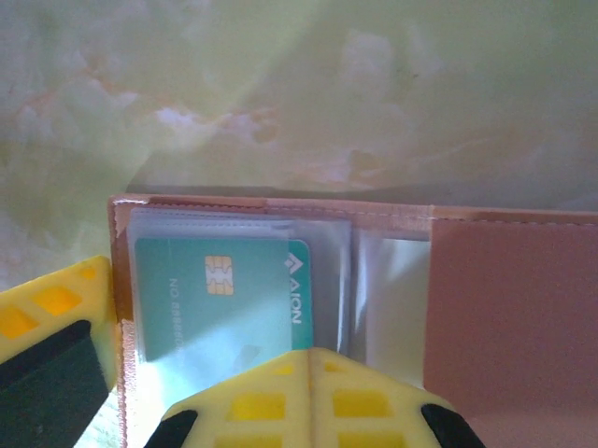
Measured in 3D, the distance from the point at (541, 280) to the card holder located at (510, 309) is 0.01 m.
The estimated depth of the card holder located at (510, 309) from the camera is 0.08 m.
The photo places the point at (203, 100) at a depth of 0.11 m.
